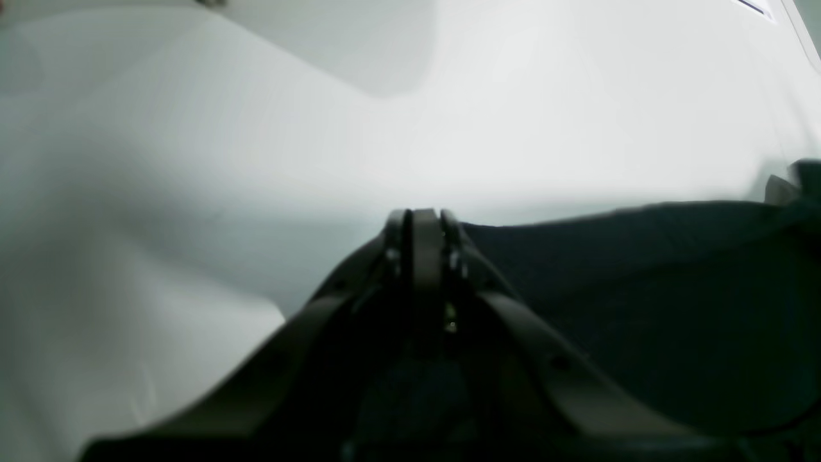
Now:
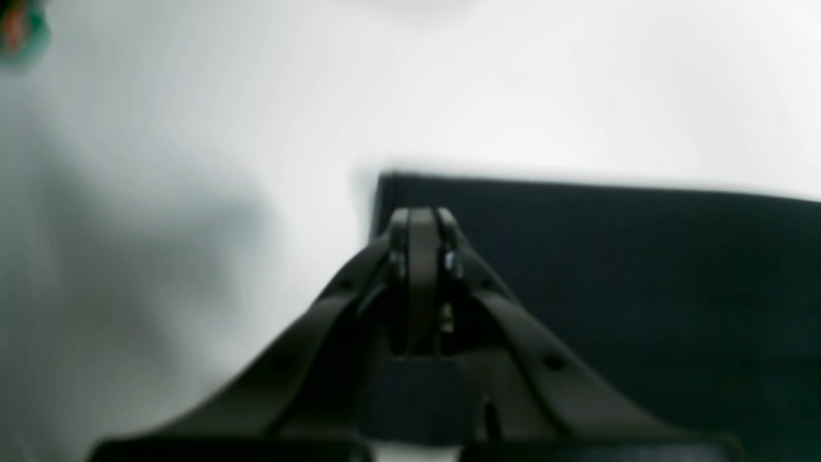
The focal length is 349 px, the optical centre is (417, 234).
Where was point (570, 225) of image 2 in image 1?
hidden
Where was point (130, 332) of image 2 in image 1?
[45, 445]
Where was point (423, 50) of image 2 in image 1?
[353, 148]
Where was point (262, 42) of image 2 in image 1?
[199, 136]
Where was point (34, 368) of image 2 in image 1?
out of view
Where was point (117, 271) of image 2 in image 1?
[28, 378]
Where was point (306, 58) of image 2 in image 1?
[245, 152]
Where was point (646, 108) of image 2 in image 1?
[531, 195]
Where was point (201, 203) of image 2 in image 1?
[134, 296]
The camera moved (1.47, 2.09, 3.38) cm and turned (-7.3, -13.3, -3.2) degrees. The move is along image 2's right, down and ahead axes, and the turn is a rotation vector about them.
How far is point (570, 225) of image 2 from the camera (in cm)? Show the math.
In image 1: hidden, so can't triangulate
Depth ≈ 20.2 cm
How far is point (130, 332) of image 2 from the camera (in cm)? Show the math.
In image 1: (45, 445)
Lens distortion: too large to triangulate
Depth ≈ 22.3 cm
